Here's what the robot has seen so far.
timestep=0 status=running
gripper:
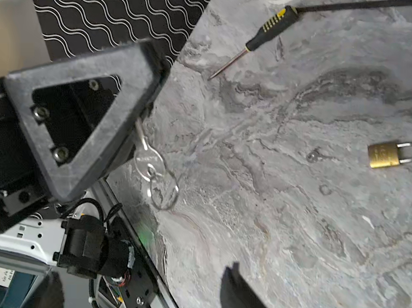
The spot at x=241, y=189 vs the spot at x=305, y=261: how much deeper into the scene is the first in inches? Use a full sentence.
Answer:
The distance from the camera to the spot at x=241, y=189 exceeds that to the spot at x=305, y=261 by 3.4 in.
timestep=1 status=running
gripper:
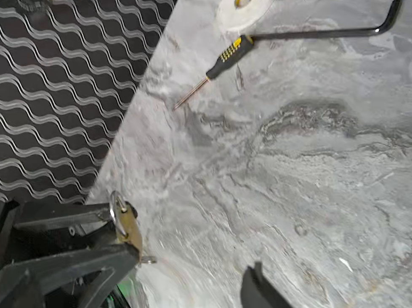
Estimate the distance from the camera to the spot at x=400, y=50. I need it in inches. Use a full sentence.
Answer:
From where the picture was taken, the spot at x=400, y=50 is about 14.5 in away.
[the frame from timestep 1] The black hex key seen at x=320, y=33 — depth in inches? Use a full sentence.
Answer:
The z-distance from the camera to the black hex key seen at x=320, y=33 is 16.8 in.
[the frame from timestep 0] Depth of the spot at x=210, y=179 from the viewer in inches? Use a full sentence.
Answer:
The spot at x=210, y=179 is at a depth of 19.5 in.
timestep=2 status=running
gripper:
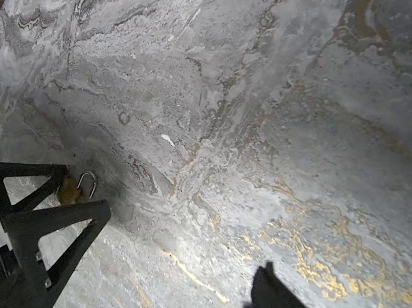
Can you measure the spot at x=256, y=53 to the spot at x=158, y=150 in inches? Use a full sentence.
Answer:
The vector from the spot at x=256, y=53 to the spot at x=158, y=150 has a length of 4.0 in.
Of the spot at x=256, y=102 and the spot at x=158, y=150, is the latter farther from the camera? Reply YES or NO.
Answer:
YES
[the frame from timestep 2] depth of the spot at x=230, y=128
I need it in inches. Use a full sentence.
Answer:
The distance between the lens and the spot at x=230, y=128 is 8.1 in.
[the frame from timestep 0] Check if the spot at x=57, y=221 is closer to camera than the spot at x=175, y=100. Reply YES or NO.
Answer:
YES
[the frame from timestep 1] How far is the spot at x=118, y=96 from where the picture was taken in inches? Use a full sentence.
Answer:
The spot at x=118, y=96 is at a depth of 28.4 in.
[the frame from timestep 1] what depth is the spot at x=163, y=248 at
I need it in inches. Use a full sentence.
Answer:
The spot at x=163, y=248 has a depth from the camera of 19.0 in.
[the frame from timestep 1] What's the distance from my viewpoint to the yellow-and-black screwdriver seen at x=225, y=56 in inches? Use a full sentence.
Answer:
In camera coordinates, the yellow-and-black screwdriver seen at x=225, y=56 has a depth of 19.3 in.
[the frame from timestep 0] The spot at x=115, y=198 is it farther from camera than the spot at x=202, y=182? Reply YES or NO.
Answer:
YES
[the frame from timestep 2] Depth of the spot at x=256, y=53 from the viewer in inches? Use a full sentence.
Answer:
Seen from the camera, the spot at x=256, y=53 lies at a depth of 7.8 in.
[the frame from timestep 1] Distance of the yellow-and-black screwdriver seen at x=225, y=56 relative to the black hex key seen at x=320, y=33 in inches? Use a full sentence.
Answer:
distance from the black hex key seen at x=320, y=33 to the yellow-and-black screwdriver seen at x=225, y=56 is roughly 5.5 in
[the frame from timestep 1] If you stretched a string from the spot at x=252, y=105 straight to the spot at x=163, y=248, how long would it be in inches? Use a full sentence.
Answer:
The direct distance between the spot at x=252, y=105 and the spot at x=163, y=248 works out to 10.3 in.
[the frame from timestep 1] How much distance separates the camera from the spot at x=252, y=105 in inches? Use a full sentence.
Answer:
The spot at x=252, y=105 sits 18.2 in from the camera.
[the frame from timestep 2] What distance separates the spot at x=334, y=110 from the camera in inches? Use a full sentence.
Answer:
The spot at x=334, y=110 is at a depth of 7.2 in.
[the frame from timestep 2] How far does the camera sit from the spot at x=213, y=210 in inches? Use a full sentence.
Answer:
Measured from the camera, the spot at x=213, y=210 is 8.4 in away.
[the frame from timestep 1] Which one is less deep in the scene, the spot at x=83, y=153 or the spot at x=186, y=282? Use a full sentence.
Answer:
Checking the spot at x=83, y=153 against the spot at x=186, y=282, the one with less depth is the spot at x=186, y=282.
